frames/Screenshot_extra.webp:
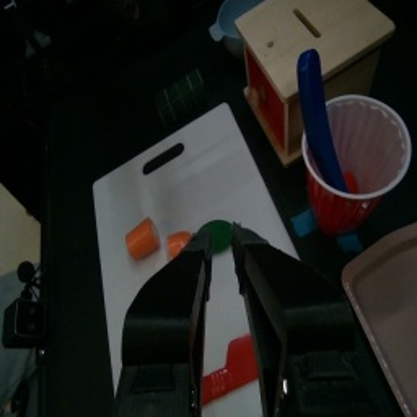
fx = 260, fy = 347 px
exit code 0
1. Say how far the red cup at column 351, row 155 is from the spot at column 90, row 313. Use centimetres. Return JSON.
{"answer_cm": 38.3}
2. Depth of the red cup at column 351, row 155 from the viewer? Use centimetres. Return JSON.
{"answer_cm": 30.4}
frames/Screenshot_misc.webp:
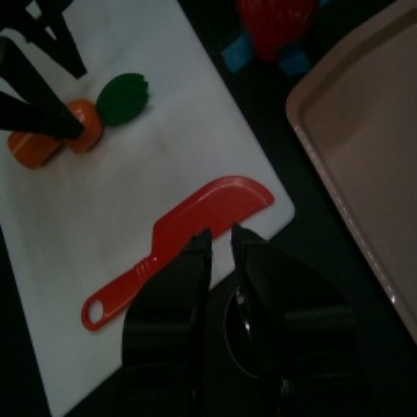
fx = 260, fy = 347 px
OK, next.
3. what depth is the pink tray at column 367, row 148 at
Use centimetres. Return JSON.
{"answer_cm": 21.2}
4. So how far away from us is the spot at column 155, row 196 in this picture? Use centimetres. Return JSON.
{"answer_cm": 24.5}
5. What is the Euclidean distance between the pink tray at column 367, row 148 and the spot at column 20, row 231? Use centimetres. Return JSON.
{"answer_cm": 34.4}
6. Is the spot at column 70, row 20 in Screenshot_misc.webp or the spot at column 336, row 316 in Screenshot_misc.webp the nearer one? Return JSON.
{"answer": "spot at column 336, row 316 in Screenshot_misc.webp"}
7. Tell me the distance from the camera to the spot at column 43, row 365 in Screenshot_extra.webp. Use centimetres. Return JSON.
{"answer_cm": 35.2}
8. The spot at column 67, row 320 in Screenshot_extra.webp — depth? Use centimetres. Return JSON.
{"answer_cm": 37.1}
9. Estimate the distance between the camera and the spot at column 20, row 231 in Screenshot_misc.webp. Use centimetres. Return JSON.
{"answer_cm": 27.1}
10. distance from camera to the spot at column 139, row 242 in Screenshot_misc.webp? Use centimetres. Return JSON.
{"answer_cm": 24.0}
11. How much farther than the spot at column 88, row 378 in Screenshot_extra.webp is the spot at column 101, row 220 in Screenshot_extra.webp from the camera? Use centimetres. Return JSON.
{"answer_cm": 10.2}
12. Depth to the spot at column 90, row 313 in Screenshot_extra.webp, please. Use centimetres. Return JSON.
{"answer_cm": 36.7}
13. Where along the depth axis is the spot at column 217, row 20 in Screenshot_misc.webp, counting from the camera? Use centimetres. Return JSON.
{"answer_cm": 26.9}
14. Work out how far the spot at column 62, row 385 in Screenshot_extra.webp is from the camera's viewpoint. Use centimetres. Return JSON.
{"answer_cm": 33.4}
